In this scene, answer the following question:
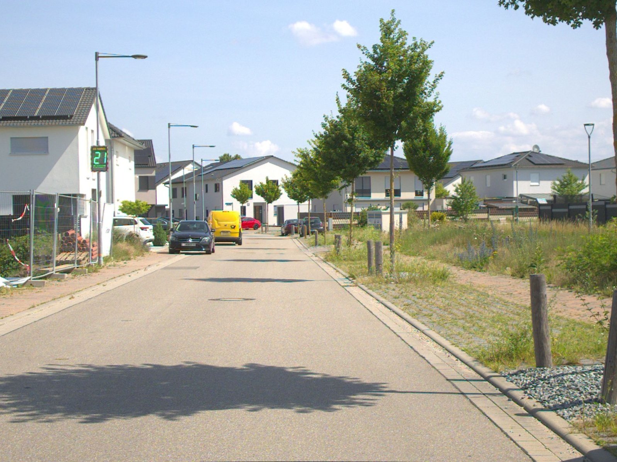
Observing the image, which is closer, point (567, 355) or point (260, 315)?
point (567, 355)

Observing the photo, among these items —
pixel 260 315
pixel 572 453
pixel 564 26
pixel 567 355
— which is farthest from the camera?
pixel 260 315

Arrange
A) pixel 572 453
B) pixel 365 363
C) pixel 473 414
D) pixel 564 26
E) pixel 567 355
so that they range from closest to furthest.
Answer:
1. pixel 572 453
2. pixel 473 414
3. pixel 564 26
4. pixel 567 355
5. pixel 365 363

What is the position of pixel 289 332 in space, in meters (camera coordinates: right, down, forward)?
(-0.24, 1.27, 16.55)

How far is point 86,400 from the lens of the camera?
10.4 meters

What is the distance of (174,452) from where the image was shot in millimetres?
8238

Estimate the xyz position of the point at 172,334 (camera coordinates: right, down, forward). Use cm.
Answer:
(-167, 126, 1623)

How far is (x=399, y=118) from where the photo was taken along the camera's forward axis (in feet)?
100

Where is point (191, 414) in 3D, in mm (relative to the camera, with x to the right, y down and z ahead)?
(-856, 1339, 9681)

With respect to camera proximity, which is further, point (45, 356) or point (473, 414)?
point (45, 356)

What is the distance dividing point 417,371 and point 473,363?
89 centimetres

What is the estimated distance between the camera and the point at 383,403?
10.3 m

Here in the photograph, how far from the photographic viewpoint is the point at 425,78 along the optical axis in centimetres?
3014

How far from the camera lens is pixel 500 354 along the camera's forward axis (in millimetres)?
12983

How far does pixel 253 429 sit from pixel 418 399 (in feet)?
6.35

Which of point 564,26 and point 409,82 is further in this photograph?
point 409,82

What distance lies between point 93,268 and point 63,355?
68.8ft

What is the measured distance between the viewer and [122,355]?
13640 mm

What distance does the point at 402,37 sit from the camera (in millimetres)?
30934

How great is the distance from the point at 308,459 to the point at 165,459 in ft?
2.85

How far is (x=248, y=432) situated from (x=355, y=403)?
4.94 feet

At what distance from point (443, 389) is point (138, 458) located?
3723mm

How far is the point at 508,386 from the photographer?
1113 centimetres
